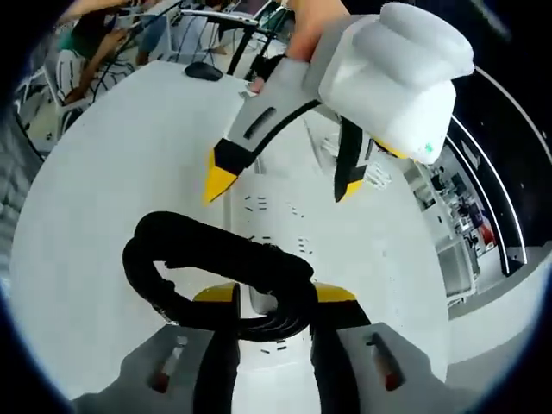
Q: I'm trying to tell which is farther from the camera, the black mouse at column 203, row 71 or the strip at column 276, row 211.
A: black mouse
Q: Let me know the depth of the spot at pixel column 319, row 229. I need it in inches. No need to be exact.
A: 10
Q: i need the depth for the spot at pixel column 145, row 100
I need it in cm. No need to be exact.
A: 22
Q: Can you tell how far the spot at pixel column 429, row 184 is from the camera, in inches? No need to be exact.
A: 67
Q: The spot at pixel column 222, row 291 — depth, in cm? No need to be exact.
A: 9
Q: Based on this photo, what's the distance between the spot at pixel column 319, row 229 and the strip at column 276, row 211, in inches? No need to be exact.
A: 4
